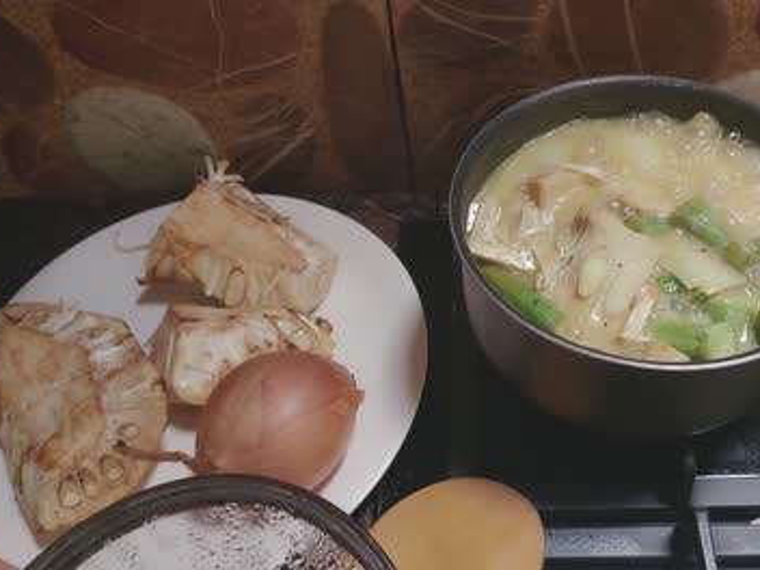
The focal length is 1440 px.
In real life, the brown onion at (275, 419) is about 110 mm long.
For the brown onion at (275, 419), the width is 59 mm.
The estimated depth of the brown onion at (275, 419) from the camera is 631 mm.
